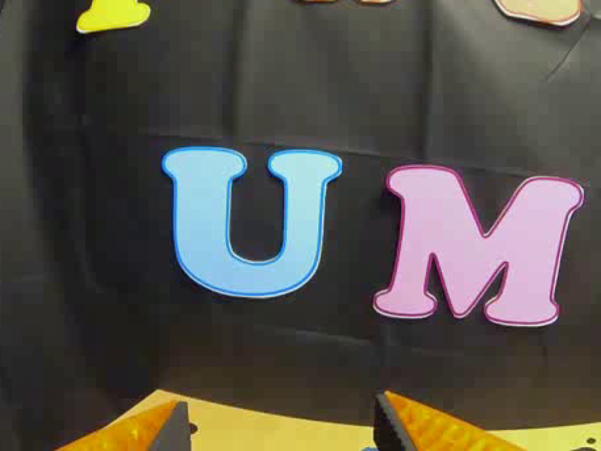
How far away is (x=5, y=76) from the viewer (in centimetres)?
74.1

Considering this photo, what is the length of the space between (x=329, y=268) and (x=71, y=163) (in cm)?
62.5

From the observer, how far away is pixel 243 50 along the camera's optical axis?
0.72 metres

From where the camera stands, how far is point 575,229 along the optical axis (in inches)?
25.14

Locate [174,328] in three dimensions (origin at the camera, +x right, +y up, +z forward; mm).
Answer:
(-272, -255, 861)

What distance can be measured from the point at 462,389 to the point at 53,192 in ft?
3.34

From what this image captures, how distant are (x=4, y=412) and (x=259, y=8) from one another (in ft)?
3.78

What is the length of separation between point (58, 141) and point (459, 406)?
43.38 inches

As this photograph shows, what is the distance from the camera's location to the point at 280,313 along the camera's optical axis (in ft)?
2.66

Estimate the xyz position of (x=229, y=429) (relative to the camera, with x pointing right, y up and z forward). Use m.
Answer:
(-0.137, -0.469, 0.750)

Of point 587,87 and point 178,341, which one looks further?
point 178,341

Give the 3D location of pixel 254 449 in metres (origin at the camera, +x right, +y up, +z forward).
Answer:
(-0.079, -0.477, 0.684)

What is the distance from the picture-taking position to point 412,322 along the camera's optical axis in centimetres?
76.8

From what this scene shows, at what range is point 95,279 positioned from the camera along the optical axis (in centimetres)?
88.2

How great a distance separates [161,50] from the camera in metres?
0.75

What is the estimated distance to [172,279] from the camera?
83.9 centimetres

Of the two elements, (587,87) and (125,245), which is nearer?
(587,87)

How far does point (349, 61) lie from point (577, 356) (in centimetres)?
77.9

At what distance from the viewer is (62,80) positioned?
80.4 centimetres

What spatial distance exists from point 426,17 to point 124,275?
863 mm
